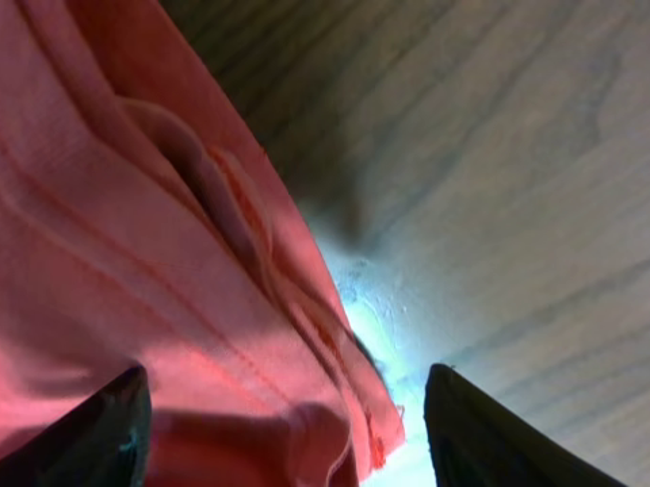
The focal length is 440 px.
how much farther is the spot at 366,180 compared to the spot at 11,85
Around 0.032 m.
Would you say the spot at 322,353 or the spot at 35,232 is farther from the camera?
The spot at 322,353.
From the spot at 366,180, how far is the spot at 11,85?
Around 0.080 m.
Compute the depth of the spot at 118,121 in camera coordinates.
Around 0.088 m.
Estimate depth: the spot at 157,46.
Around 0.090 m.
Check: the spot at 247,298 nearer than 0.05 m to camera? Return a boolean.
False
